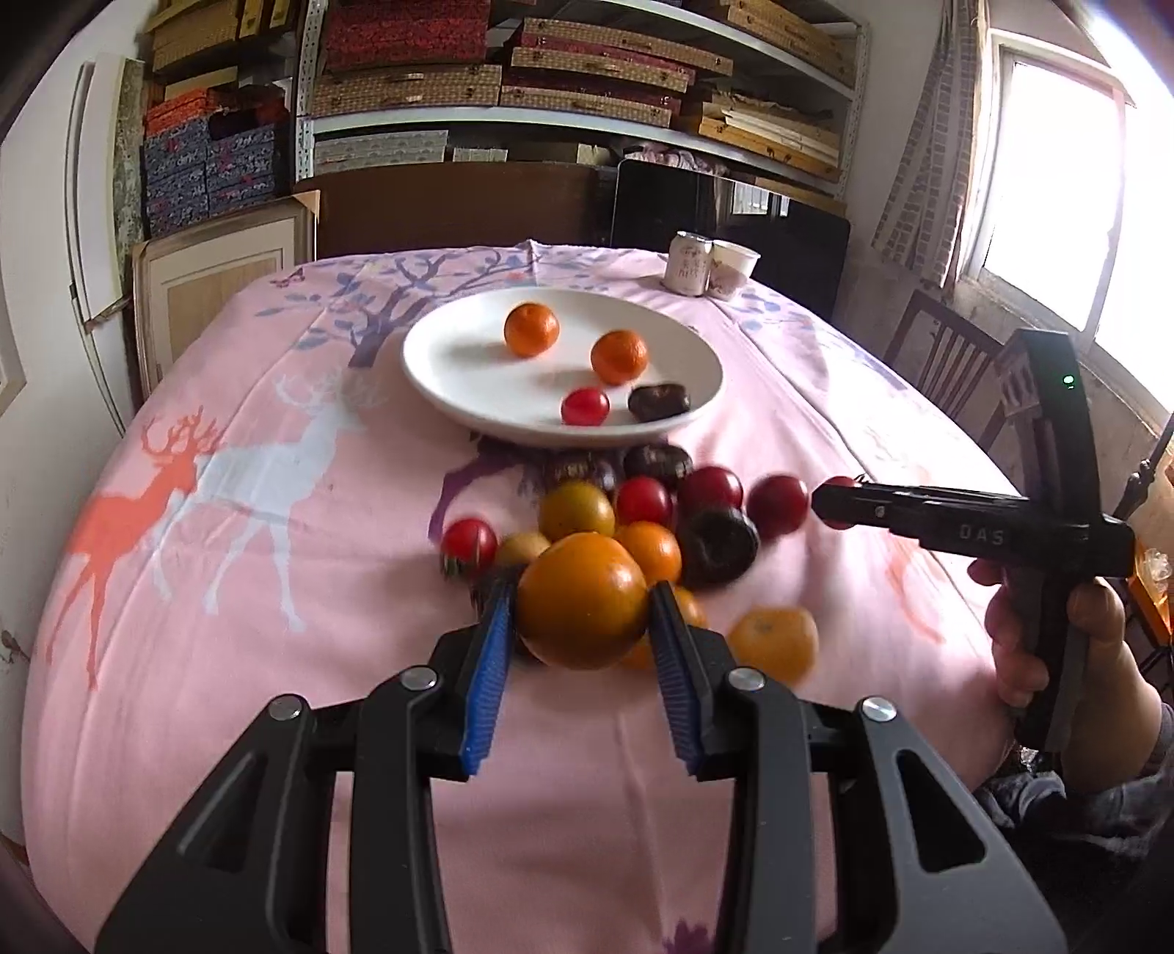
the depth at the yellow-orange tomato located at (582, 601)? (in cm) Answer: Somewhere near 10.4 centimeters.
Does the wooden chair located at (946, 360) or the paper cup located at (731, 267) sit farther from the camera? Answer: The wooden chair is deeper.
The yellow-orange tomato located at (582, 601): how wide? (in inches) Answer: Somewhere near 1.3 inches.
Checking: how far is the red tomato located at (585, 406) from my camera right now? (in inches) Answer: 11.4 inches from the camera.
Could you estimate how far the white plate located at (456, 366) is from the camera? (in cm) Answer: Looks like 35.0 centimeters.
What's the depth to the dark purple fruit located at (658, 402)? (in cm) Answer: 30.3 centimeters or so.
